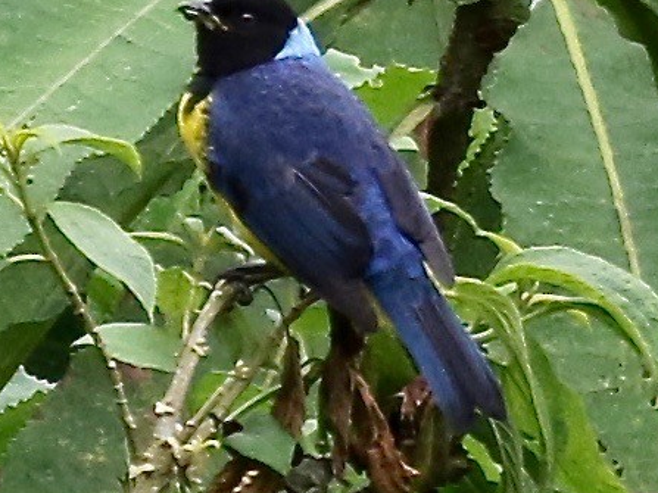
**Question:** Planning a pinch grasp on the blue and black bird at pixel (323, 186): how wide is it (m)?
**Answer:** 0.07

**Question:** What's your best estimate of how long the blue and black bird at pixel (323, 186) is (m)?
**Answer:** 0.22

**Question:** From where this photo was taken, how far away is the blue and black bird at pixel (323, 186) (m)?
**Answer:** 1.51

